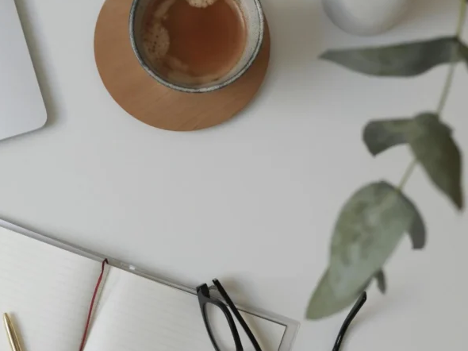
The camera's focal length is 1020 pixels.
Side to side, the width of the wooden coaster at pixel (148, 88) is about 12.1 cm.
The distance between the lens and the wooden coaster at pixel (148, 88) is 74.4 cm.
